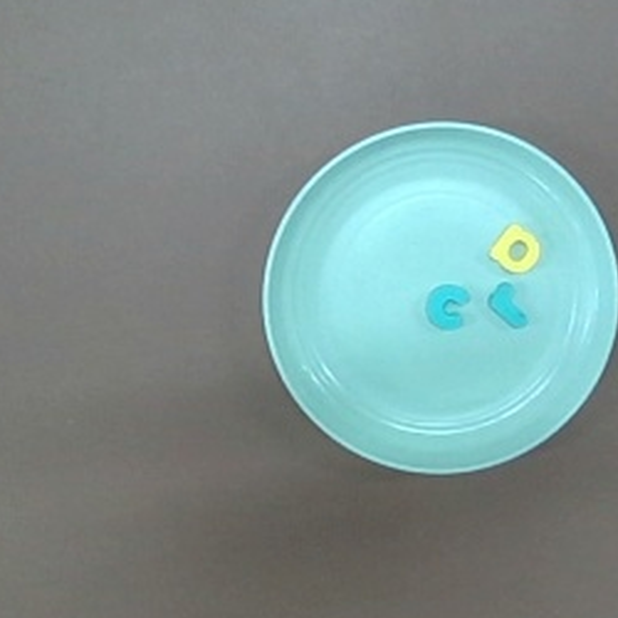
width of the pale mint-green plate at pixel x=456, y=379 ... 19 centimeters
